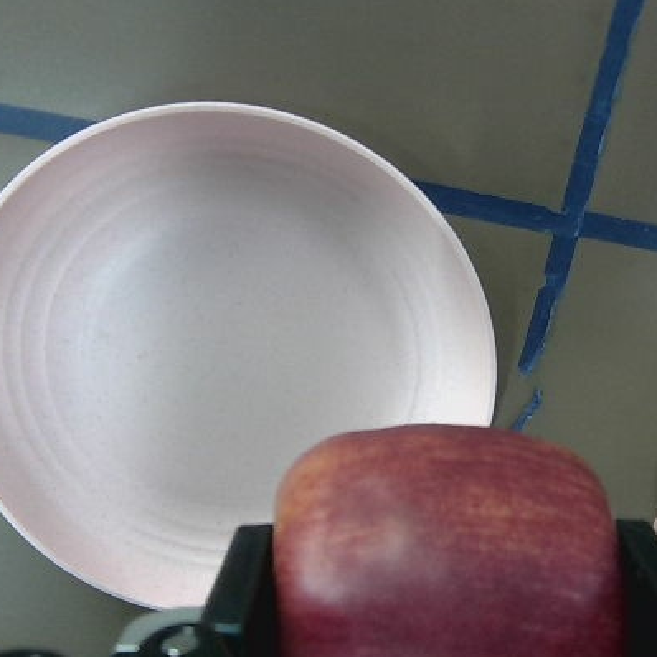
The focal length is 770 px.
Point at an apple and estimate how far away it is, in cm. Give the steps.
Location: (448, 575)
Edge pixels: (278, 598), (621, 598)
Size in pixels = 621 - 278 = 343 px
Physical size ~ 6.0 cm
Distance = focal length * physical size / size in pixels = 770 * 6.0 / 343 = 13.5 cm
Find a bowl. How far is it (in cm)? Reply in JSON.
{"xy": [210, 289], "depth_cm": 28.8}
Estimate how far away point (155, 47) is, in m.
0.264
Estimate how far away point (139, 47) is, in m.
0.264
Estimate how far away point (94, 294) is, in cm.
28.4
